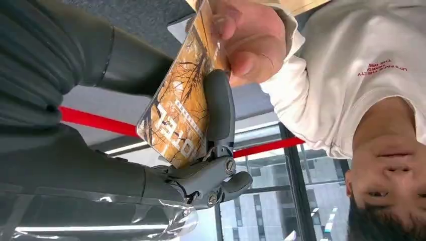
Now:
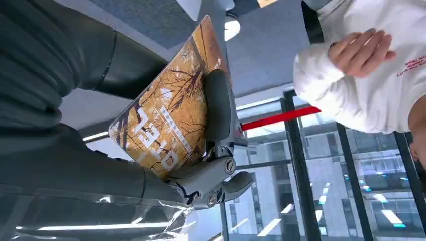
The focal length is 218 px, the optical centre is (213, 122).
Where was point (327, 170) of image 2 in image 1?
[334, 195]
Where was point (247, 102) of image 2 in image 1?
[247, 125]
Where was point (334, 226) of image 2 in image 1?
out of view
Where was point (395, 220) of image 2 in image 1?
out of view
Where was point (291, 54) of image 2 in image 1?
hidden
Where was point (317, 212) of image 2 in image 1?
[321, 240]
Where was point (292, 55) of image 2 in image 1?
hidden
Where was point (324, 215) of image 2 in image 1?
out of view
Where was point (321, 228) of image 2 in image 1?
out of view
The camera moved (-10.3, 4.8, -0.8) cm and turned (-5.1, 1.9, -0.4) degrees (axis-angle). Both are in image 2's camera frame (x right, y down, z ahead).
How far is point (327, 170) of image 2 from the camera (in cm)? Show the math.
In image 1: (334, 195)
Lens distortion: small
With the camera's turn undone = (334, 195) rotated by (5.1, -1.9, 0.4) degrees = (321, 174)
Shift in x = 321 - 327 = -6 px, too small to triangulate
Depth by eye ≈ 319.0 cm
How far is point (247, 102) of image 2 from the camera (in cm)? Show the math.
In image 1: (247, 125)
Lens distortion: small
With the camera's turn undone = (247, 125) rotated by (5.1, -1.9, 0.4) degrees = (240, 106)
Shift in x = 240 - 247 = -7 px, too small to triangulate
Depth by eye ≈ 371.8 cm
